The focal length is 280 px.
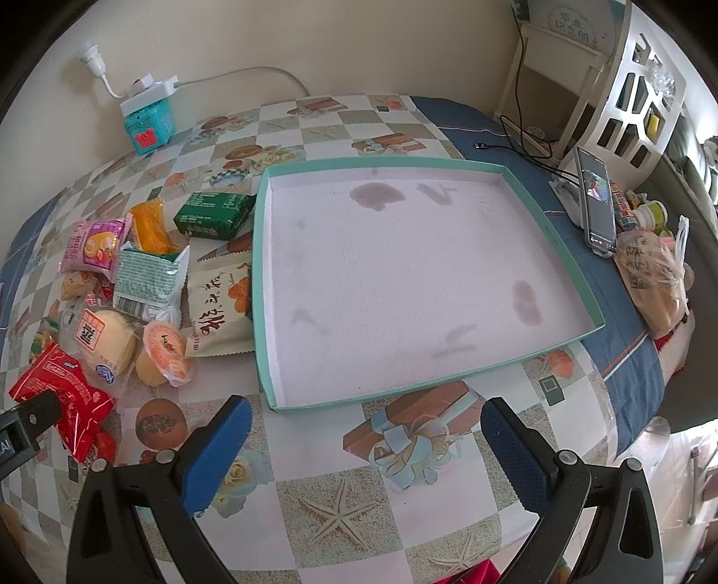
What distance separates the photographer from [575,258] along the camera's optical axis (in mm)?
265

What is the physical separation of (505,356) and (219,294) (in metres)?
0.223

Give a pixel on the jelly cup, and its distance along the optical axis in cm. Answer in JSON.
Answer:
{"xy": [164, 353], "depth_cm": 14.8}

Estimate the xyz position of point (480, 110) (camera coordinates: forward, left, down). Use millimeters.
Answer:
(488, -284, -502)

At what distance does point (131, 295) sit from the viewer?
0.524 feet

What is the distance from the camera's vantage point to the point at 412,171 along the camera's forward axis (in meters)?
0.277

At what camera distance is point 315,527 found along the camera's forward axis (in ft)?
0.423

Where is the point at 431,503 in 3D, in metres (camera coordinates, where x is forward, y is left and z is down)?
(0.139, -0.042, 0.115)

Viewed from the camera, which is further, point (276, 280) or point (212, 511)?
point (276, 280)

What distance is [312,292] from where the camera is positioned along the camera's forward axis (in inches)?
8.17

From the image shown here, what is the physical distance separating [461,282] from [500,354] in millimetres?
69

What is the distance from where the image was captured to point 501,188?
296mm

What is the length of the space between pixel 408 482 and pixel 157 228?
290 mm

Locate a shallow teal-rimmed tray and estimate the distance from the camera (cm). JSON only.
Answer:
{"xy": [549, 233], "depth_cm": 24.4}

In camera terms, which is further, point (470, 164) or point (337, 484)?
point (470, 164)

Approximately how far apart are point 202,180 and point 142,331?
21.3 centimetres

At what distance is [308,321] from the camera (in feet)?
0.646

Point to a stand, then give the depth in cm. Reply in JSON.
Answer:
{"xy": [570, 202], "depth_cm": 31.6}

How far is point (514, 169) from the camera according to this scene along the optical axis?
34.0cm

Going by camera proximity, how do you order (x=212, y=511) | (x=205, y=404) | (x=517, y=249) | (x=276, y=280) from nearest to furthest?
(x=212, y=511) → (x=205, y=404) → (x=276, y=280) → (x=517, y=249)
